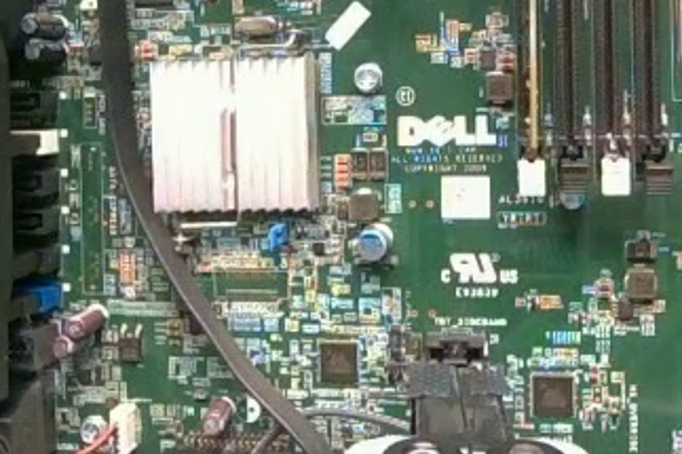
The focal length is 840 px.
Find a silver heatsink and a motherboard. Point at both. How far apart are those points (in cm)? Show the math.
Silver heatsink: pixel (233, 121), depth ≈ 22.4 cm
Motherboard: pixel (596, 11), depth ≈ 21.6 cm
Difference across the image ≈ 10.0 cm
Depth difference = 22.4 - 21.6 = 0.8 cm
Total distance = √(difference across the image² + depth difference²) = √(10.0² + 0.8²) = 10.0 cm
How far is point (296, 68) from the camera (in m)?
0.224
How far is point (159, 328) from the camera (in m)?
0.234
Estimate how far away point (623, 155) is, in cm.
20.7
